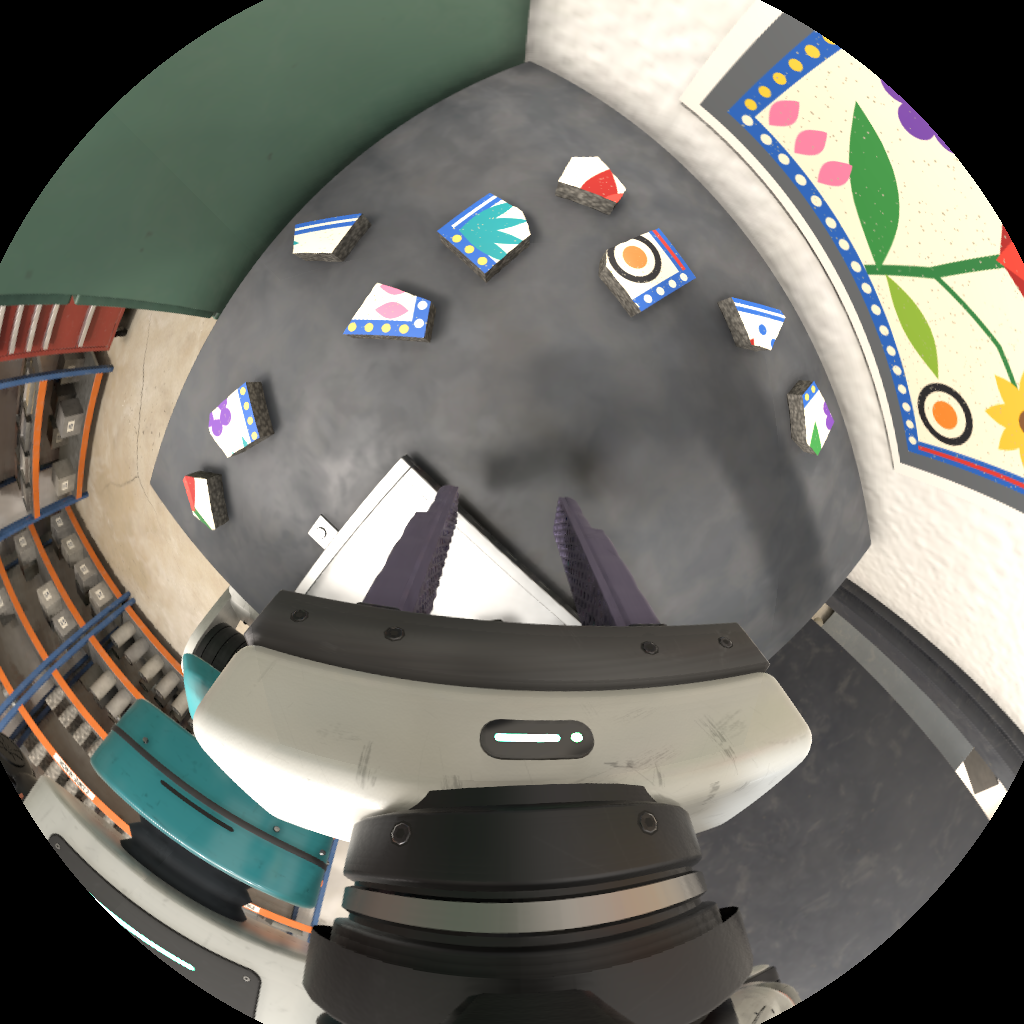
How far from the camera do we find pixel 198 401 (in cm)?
21.2

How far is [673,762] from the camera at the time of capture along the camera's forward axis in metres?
0.043

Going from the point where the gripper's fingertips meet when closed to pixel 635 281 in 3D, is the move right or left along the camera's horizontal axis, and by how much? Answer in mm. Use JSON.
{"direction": "right", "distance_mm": 85}

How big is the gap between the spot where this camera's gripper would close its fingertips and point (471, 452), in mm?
58

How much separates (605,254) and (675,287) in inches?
2.11

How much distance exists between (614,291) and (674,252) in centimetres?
5.7

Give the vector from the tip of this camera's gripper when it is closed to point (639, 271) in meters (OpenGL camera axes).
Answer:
(0.089, 0.160, 0.028)

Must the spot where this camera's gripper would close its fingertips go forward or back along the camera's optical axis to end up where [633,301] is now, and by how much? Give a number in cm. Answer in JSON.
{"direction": "back", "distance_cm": 2.0}

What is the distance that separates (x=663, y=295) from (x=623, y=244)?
0.045 meters

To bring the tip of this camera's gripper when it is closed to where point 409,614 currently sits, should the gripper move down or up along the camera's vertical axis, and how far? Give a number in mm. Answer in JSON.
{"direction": "down", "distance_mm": 25}

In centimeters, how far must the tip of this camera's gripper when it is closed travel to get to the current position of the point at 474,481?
5.1

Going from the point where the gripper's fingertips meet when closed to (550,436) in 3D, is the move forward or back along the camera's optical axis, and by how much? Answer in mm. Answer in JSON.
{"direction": "forward", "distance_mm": 30}

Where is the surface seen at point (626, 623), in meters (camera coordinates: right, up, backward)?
(0.035, -0.034, -0.097)

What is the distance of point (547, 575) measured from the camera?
10.80 inches

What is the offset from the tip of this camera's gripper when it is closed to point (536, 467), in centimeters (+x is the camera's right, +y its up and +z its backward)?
(2.1, 3.1, -3.7)

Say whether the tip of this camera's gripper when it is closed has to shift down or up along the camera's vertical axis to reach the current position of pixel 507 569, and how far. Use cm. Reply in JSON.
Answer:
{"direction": "down", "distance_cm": 4.4}

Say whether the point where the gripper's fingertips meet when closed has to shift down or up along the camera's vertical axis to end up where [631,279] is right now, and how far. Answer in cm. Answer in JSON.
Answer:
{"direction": "up", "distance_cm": 15.3}

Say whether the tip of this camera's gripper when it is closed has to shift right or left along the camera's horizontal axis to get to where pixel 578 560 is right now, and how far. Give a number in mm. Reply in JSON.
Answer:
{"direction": "right", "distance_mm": 32}

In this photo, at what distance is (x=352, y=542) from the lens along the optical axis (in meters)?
0.255

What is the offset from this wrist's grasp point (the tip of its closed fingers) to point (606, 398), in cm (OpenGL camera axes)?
(7.1, 8.0, -2.2)
